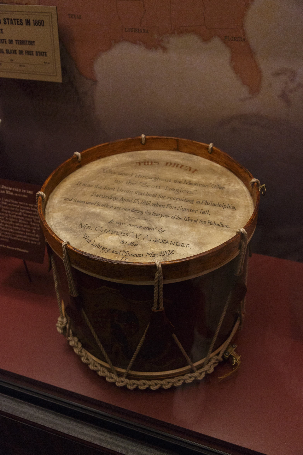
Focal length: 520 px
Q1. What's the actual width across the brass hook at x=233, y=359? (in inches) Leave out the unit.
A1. 1.5

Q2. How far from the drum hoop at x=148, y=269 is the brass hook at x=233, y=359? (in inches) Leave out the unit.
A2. 14.3

